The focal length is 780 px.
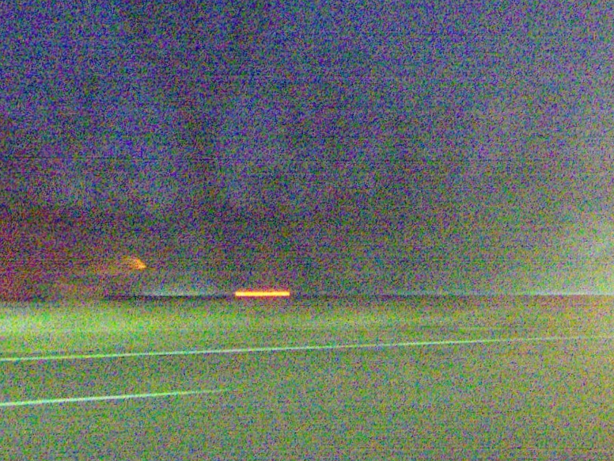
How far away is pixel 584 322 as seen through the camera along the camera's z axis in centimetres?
1722

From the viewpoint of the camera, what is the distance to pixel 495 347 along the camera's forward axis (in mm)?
12457

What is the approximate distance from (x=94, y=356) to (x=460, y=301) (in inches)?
300

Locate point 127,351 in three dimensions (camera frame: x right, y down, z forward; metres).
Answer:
(-2.70, 1.80, 12.57)

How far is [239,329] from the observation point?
46.9ft

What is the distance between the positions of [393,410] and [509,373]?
2.96 m

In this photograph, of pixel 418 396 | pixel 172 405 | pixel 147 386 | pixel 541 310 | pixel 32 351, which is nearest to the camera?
pixel 172 405

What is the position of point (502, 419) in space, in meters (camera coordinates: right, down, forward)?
(1.87, 1.74, 7.22)

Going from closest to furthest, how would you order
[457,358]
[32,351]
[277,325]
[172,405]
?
[172,405] → [457,358] → [32,351] → [277,325]

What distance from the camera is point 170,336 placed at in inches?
543

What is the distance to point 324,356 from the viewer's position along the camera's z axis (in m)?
11.5

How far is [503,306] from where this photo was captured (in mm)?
16655

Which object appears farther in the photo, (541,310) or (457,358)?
(541,310)

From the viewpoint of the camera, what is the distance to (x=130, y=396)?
28.4 ft

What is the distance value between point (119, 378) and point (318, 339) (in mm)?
5195

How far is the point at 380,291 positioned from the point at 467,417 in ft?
37.8

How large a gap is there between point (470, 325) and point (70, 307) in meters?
7.72

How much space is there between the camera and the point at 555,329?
53.7 feet

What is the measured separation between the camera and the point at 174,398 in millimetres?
8450

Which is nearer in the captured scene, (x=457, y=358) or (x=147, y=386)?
(x=147, y=386)

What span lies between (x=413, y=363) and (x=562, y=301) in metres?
7.69

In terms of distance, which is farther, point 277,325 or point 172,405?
point 277,325

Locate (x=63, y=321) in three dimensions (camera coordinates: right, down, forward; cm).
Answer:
(-387, 144, 1341)
